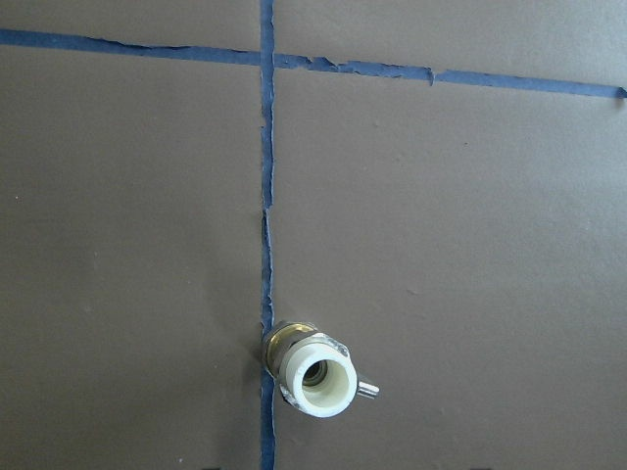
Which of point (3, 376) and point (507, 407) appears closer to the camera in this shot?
point (3, 376)

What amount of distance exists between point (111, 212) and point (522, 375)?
1.072 feet

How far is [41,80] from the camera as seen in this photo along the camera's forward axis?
0.937ft

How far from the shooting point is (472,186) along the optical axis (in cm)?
35.5

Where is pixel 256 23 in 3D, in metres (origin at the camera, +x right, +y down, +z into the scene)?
(-0.040, -0.150, 0.319)

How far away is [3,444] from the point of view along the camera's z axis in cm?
27.3

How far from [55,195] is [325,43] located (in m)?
0.21

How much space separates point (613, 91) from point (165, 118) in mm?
371

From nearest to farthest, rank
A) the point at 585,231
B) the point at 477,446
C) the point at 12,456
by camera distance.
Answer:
the point at 12,456 < the point at 477,446 < the point at 585,231

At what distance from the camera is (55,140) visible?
286 mm

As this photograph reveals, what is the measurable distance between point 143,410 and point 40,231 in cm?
13.0

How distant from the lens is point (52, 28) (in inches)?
11.34

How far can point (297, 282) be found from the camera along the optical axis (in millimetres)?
320

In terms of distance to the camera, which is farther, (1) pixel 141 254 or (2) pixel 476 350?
(2) pixel 476 350

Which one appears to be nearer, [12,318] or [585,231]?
[12,318]

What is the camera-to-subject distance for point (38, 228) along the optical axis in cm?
28.2

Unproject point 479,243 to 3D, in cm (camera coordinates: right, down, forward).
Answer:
(12.9, 0.4, 35.5)

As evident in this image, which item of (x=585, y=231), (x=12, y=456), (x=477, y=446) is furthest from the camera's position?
(x=585, y=231)

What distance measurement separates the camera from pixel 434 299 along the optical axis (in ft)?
1.13

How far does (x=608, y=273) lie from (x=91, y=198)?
0.40 meters

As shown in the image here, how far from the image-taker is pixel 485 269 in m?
0.35

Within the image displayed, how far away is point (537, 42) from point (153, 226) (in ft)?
1.10

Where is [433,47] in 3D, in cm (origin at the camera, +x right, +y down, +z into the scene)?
(9.2, -14.7, 35.1)
